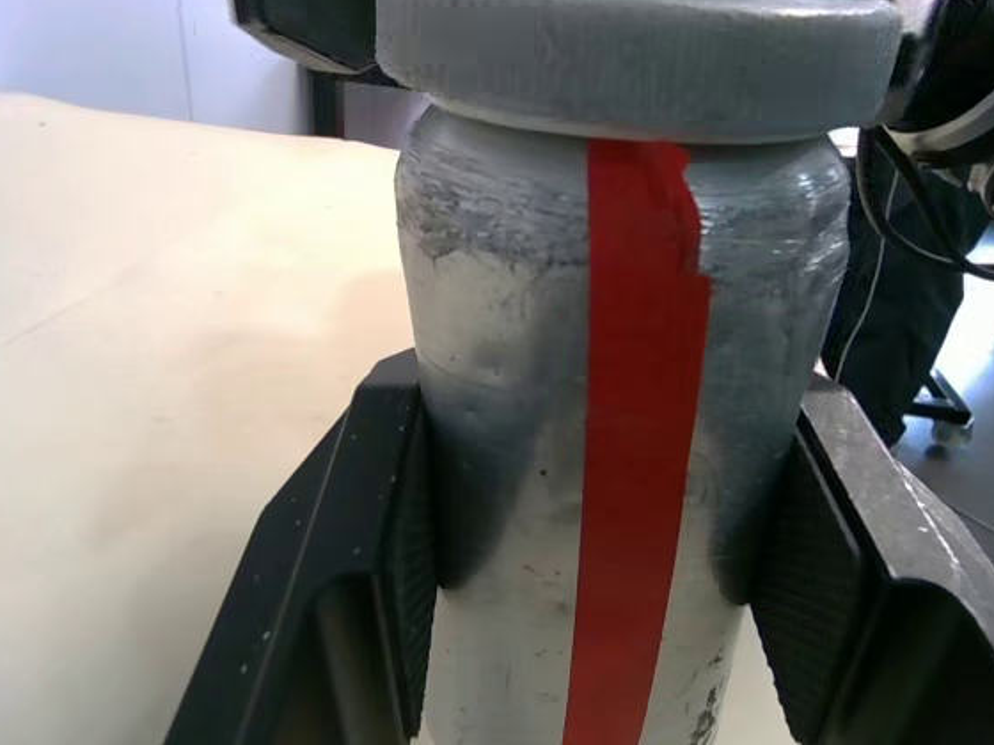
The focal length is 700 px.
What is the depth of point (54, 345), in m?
0.30
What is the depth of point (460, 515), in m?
0.07
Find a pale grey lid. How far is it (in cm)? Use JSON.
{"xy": [588, 52], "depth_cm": 5.4}
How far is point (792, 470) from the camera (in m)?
0.07
